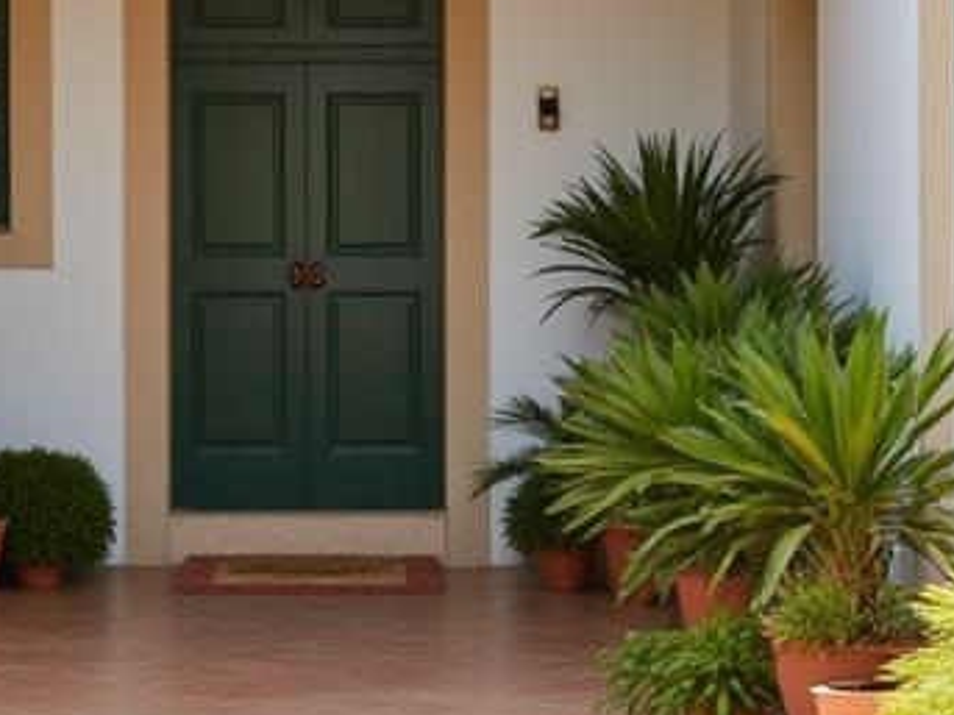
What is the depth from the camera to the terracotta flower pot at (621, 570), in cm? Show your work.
Opposite edges: (631, 526), (615, 603)
Real size parallel to the image plane ≈ 27.7 cm
Size in pixels = √((631 - 615)² + (603 - 526)²) = 79 px
Focal length ≈ 3550 px
Depth = focal length × real size / size in pixels = 3550 × 27.7 / 79 = 1244.7 cm
